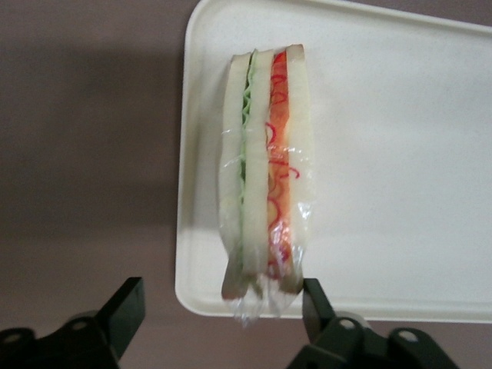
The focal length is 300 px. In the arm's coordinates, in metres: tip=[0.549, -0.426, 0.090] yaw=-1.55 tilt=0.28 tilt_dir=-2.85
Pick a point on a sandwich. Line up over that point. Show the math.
Sandwich: pixel (265, 170)
Spot straight below the gripper: (224, 207)
Gap right in the picture ≈ 0.020 m
Gap up in the picture ≈ 0.068 m
Picture right, in the arm's axes = (cos(yaw), sin(yaw)) = (cos(-1.55), sin(-1.55)) = (0.021, -1.000)
Picture up, in the arm's axes = (-sin(yaw), cos(yaw)) = (1.000, 0.021)
Move = gap right × picture right + gap up × picture up = 0.020 × (0.021, -1.000) + 0.068 × (1.000, 0.021) = (0.068, -0.019) m
New position = tip + move = (0.549, -0.426) + (0.068, -0.019) = (0.617, -0.445) m
Distance to move = √(0.068² + (-0.019)²) = 0.071 m
Lined up already (within 0.02 m)? 0.071 ≥ 0.02, so no
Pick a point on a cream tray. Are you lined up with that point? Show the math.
Cream tray: pixel (400, 154)
Spot straight below the gripper: (224, 207)
Gap right in the picture ≈ 0.140 m
Gap up in the picture ≈ 0.041 m
Picture right, in the arm's axes = (cos(yaw), sin(yaw)) = (cos(-1.55), sin(-1.55)) = (0.021, -1.000)
Picture up, in the arm's axes = (-sin(yaw), cos(yaw)) = (1.000, 0.021)
Move = gap right × picture right + gap up × picture up = 0.140 × (0.021, -1.000) + 0.041 × (1.000, 0.021) = (0.044, -0.139) m
New position = tip + move = (0.549, -0.426) + (0.044, -0.139) = (0.593, -0.565) m
Distance to move = √(0.044² + (-0.139)²) = 0.146 m
Lined up (within 0.02 m)? 0.146 ≥ 0.02, so no
